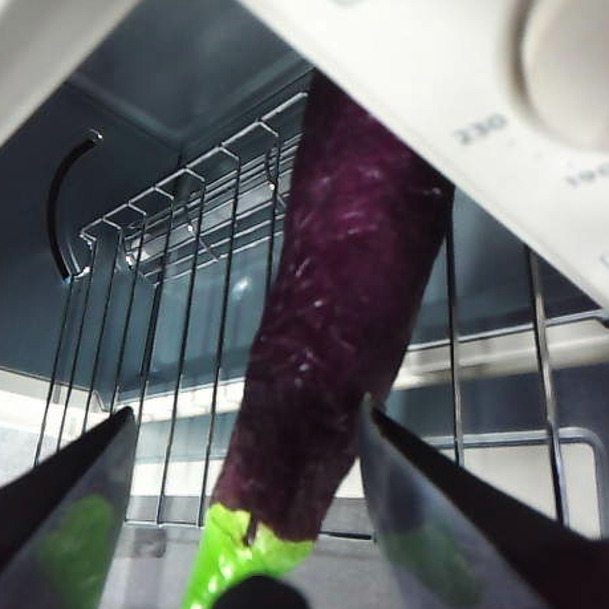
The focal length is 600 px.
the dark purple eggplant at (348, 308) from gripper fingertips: 3 cm.
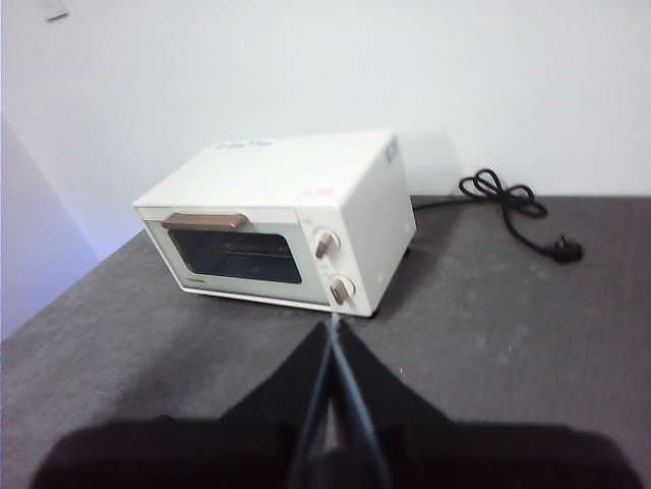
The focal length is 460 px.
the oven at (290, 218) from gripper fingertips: 44 cm.
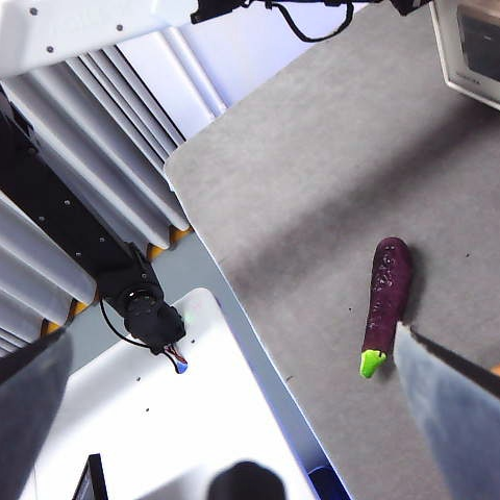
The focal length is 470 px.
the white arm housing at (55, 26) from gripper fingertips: 33 cm.
